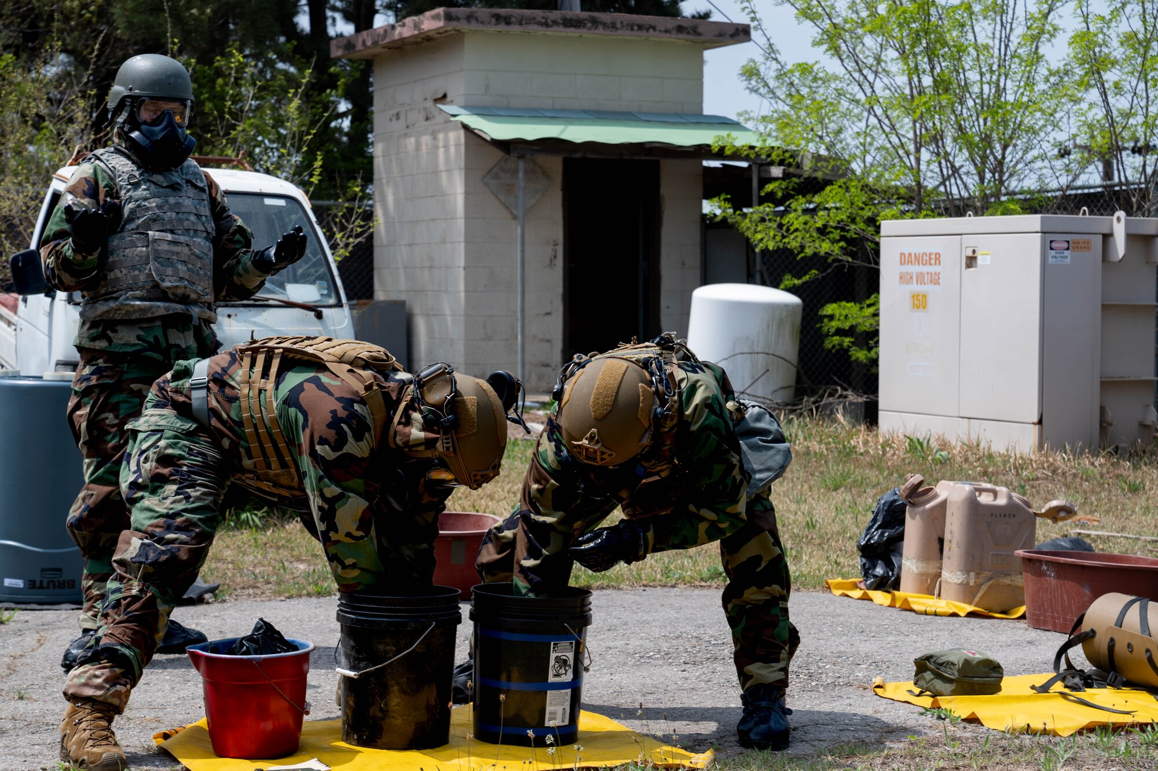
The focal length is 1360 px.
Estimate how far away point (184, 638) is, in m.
5.727
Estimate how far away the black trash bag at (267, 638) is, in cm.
424.2
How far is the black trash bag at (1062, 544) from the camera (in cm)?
680.5
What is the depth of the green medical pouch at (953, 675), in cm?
516.0
